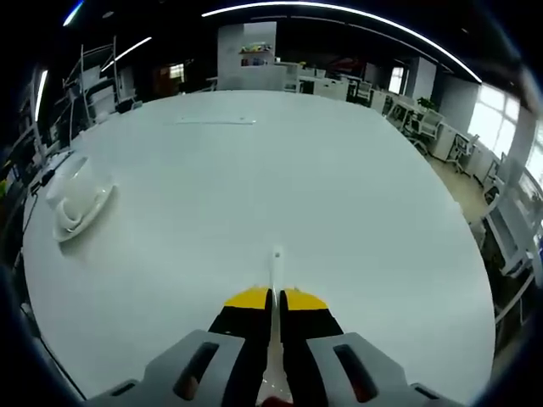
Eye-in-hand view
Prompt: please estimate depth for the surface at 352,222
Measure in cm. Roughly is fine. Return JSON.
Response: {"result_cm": 18}

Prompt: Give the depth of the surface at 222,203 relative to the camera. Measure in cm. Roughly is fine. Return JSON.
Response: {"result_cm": 19}

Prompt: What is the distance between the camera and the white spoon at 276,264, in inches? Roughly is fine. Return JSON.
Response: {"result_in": 6}

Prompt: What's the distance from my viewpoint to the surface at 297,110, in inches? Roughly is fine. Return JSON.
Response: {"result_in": 19}

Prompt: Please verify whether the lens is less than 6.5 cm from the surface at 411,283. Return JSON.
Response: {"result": false}

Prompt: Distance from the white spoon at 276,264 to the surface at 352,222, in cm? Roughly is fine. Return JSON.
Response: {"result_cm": 9}

